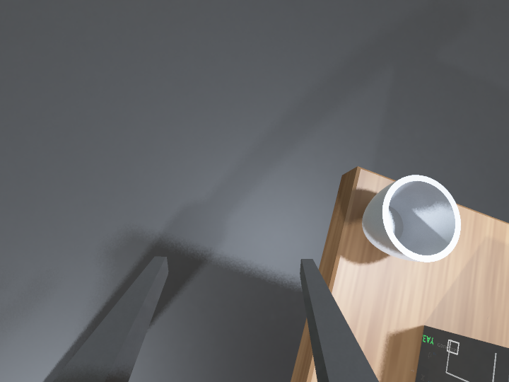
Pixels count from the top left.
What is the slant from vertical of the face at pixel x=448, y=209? 3°
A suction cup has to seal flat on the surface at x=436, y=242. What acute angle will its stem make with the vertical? 84°
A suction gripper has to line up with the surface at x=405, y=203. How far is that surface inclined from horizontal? 72°
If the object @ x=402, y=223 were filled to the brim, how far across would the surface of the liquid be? 4.5 cm
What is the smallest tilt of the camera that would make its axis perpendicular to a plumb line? 74°
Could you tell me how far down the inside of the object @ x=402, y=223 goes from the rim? 3.8 cm
